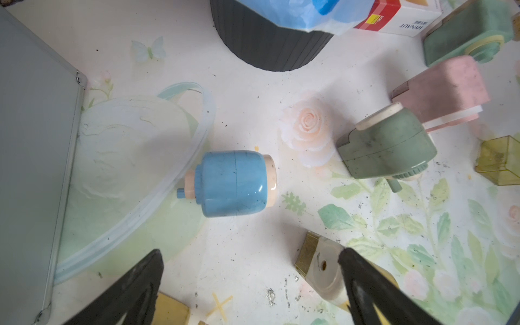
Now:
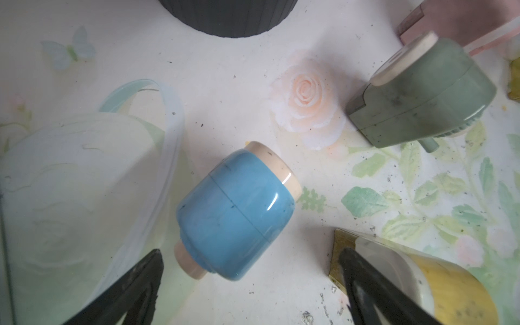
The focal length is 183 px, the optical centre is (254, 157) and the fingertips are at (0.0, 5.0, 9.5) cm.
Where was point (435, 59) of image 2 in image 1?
[396, 121]
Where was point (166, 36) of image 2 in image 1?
[216, 56]
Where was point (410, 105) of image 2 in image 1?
[377, 149]
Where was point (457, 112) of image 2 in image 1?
[406, 161]
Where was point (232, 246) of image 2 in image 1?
[222, 204]
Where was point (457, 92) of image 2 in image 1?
[407, 147]
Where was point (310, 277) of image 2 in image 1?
[280, 262]
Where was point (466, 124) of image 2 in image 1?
[413, 171]
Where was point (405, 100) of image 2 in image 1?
[374, 144]
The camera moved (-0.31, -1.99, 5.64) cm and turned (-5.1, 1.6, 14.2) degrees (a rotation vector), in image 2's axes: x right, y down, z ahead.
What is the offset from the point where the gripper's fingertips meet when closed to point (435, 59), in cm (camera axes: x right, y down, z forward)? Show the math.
Same point in image 1: (396, 121)
Lens distortion: small
Corrected for the turn = (396, 121) rotated by (5.1, -1.6, -14.2) degrees = (377, 71)
Parallax in x = 377 − 435 = -58 px
Pixels from centre = 377 − 254 = 123 px
Depth = (focal length × move right − pixels from centre × move ahead) ÷ parallax = (183 × (-0.31) − 123 × 5.64) ÷ (-58) = (-56.73 − 693.72) ÷ (-58) = -750.45 ÷ (-58) = 12.9 cm
Right of the camera ≈ 12.9 cm
Down from the camera ≈ -6.5 cm
Offset = (right, down, depth) − fingertips = (12.9, -6.5, 12.9) − (0.0, 5.0, 9.5) = (12.9, -11.5, 3.4) cm
Is that point where the fingertips would close? no
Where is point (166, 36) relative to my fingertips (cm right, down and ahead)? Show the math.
Same point in image 1: (216, 56)
Lens distortion: small, but non-square pixels can throw off triangulation
Depth ≈ 19.0 cm
Right of the camera ≈ -9.1 cm
Down from the camera ≈ -11.8 cm
Offset = (right, down, depth) − fingertips = (-9.1, -11.8, 19.0) − (0.0, 5.0, 9.5) = (-9.1, -16.8, 9.5) cm
Is that point where the fingertips would close? no
